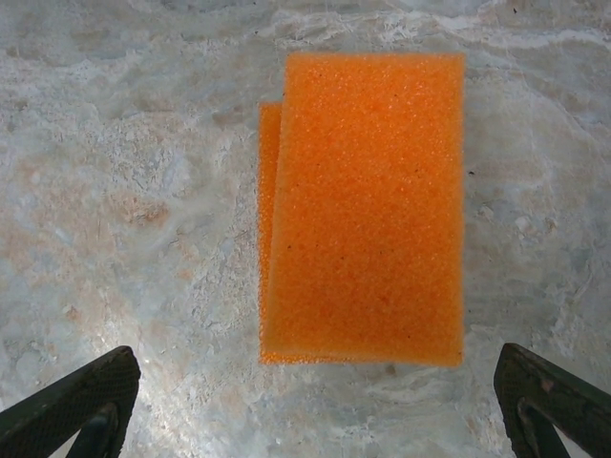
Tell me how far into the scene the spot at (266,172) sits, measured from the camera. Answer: 16.6 cm
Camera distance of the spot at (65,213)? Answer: 19.0 cm
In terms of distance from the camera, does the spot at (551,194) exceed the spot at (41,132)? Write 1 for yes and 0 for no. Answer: 0
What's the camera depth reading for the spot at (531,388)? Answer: 7.9 cm
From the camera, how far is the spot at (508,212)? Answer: 17.1 cm
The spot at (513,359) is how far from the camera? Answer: 8.7 cm
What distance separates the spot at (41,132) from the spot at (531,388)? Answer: 24.3 cm
